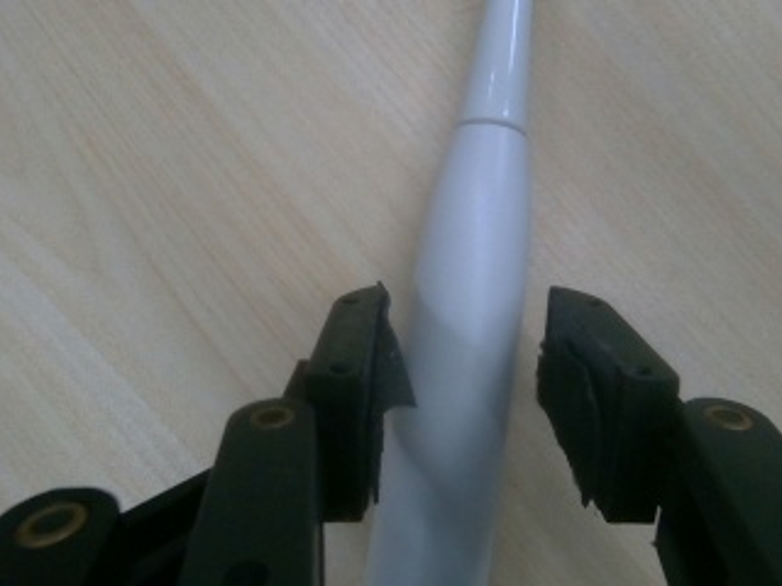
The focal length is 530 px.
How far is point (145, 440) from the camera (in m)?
0.13
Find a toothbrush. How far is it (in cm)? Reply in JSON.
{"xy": [445, 435], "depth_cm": 9.2}
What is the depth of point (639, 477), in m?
0.07
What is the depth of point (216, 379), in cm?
13.0
